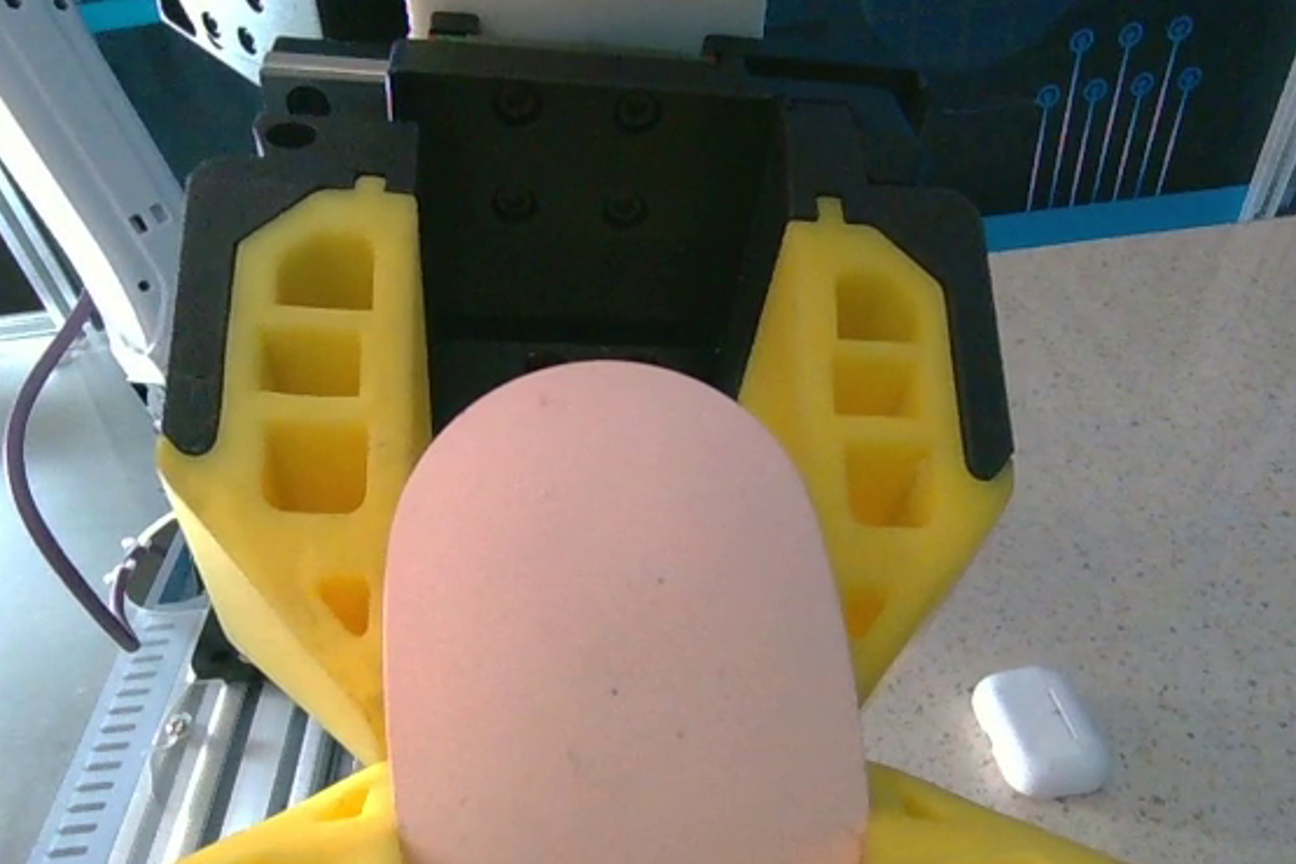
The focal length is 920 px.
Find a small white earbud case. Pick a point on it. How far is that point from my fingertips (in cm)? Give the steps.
Where the fingertips would meet: at (640, 820), depth ≈ 9.3 cm
Small white earbud case: at (1040, 729), depth ≈ 38.8 cm
Forward = object depth - fingertip depth = 38.8 - 9.3 = 29.5 cm
Right of the fingertips ≈ 17.5 cm
Down from the fingertips ≈ 7.1 cm
Distance = √(forward² + right² + down²) = √(29.5² + 17.5² + 7.1²) = 35.0 cm
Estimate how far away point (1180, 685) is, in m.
0.419
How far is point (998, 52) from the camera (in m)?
0.697
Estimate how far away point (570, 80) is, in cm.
12.1
